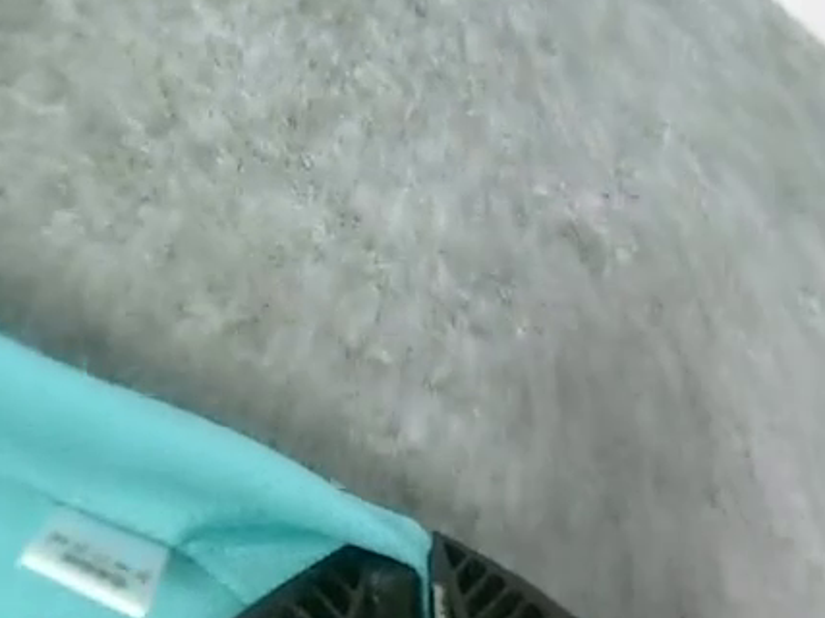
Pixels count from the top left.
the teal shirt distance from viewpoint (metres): 0.118
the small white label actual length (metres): 0.017
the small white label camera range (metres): 0.120
